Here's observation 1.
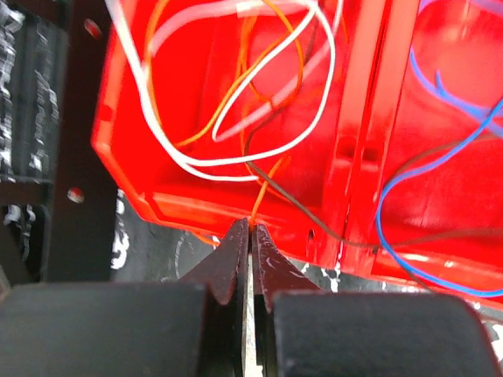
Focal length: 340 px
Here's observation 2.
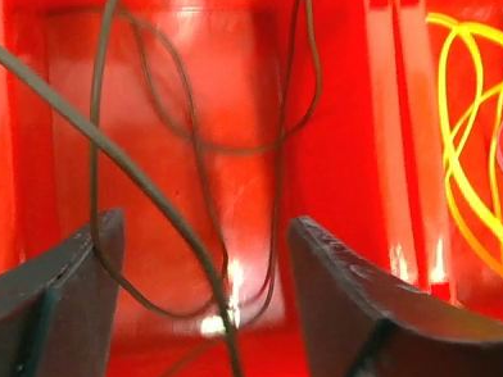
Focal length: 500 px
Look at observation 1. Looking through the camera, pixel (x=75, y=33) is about 184 mm away.
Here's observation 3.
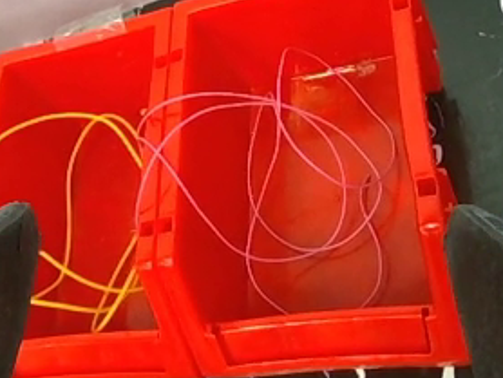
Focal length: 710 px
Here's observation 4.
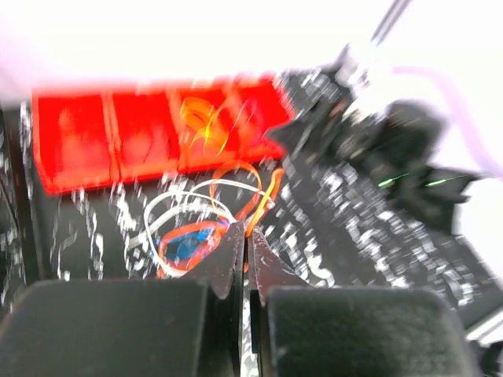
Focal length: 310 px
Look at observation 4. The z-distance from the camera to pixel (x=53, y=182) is 508 mm.
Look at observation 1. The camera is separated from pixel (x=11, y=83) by 287 mm.
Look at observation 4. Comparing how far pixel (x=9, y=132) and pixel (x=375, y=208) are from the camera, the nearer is pixel (x=9, y=132).
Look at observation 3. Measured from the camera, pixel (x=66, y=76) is 404 mm away.
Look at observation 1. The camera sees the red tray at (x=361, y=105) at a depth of 126 mm.
